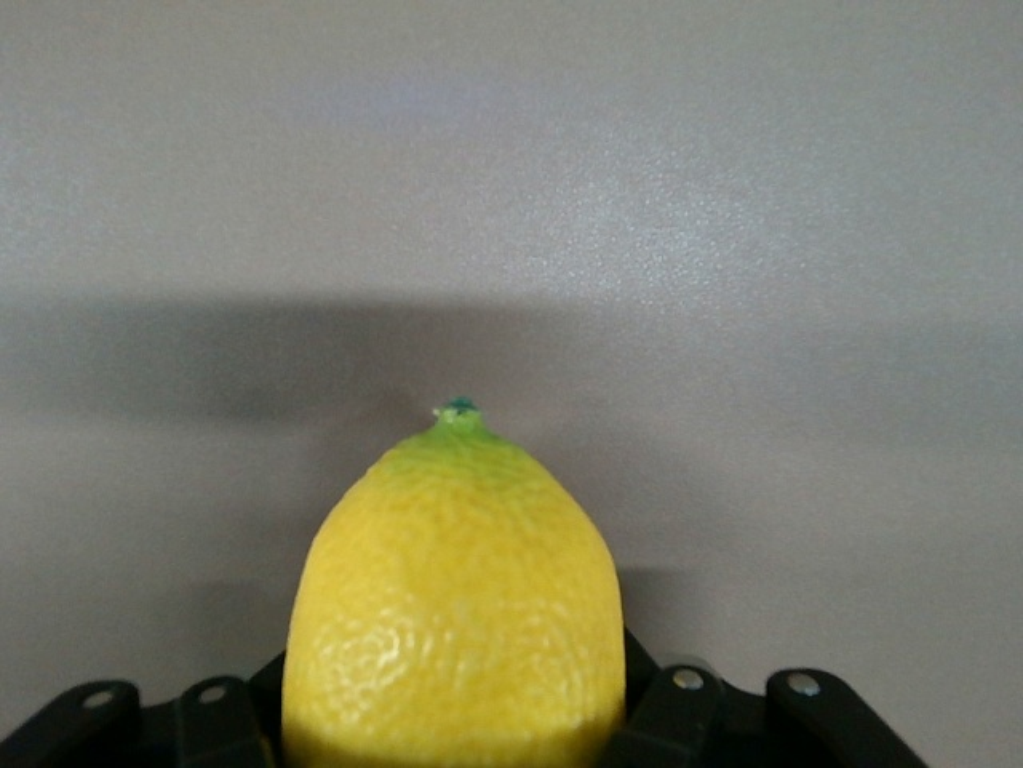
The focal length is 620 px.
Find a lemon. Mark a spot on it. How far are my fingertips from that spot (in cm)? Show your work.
Where the fingertips would meet: pixel (474, 612), depth ≈ 16.4 cm
Lemon: pixel (456, 631), depth ≈ 9.0 cm
Forward = object depth - fingertip depth = 9.0 - 16.4 = -7.4 cm
Right of the fingertips ≈ 0.2 cm
Down from the fingertips ≈ -2.4 cm
Straight-line distance = √(forward² + right² + down²) = √((-7.4)² + 0.2² + (-2.4)²) = 7.8 cm
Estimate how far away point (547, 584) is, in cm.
9.7
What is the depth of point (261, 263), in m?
0.15
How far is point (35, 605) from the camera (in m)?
0.16
